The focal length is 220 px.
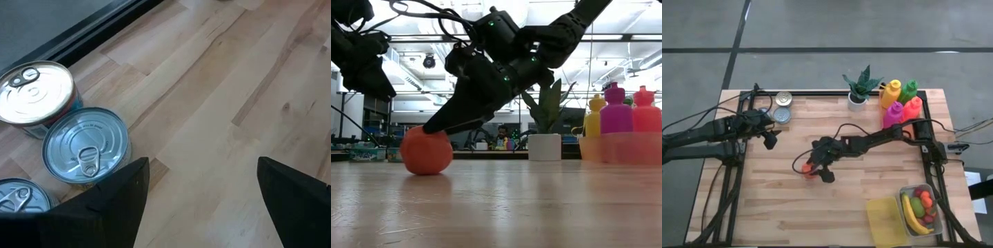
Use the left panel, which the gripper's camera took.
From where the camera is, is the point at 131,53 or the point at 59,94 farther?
the point at 131,53

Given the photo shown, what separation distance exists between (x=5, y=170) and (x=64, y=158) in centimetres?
8.2

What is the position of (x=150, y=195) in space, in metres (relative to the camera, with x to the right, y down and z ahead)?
(-0.015, 0.076, 0.238)

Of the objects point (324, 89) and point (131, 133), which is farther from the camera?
point (324, 89)

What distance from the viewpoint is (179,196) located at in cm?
23.6

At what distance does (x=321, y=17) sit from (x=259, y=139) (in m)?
0.293

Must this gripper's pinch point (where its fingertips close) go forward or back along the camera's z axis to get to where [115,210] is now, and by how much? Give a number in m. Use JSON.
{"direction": "back", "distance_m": 0.040}

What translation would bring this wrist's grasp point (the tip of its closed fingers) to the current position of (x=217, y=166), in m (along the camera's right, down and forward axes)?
(0.040, 0.029, 0.143)

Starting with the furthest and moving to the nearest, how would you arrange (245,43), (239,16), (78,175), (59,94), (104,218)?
(239,16)
(245,43)
(59,94)
(78,175)
(104,218)

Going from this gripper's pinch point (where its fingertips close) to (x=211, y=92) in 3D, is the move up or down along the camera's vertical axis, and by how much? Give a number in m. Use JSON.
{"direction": "up", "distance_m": 0.063}

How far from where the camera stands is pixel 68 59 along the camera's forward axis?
327 millimetres

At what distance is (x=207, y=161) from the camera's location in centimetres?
25.4

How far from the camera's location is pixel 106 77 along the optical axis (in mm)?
319

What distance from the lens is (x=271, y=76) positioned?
314mm

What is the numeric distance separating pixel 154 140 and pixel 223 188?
9.6 centimetres

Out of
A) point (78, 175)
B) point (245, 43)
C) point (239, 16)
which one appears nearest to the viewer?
point (78, 175)

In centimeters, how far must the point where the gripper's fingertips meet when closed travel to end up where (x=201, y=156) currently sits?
15.2

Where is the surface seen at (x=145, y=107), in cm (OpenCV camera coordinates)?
(-2.5, -2.1, 29.2)

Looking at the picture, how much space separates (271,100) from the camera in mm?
293

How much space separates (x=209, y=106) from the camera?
291 millimetres

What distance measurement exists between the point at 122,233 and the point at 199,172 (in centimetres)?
18.4

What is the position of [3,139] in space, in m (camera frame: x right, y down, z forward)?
(-0.188, 0.018, 0.276)

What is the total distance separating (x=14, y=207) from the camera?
0.207m

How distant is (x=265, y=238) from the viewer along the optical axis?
0.699 feet

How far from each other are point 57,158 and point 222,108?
0.653 ft

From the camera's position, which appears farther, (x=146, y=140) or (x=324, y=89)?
(x=324, y=89)

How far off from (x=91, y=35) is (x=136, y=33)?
67 mm
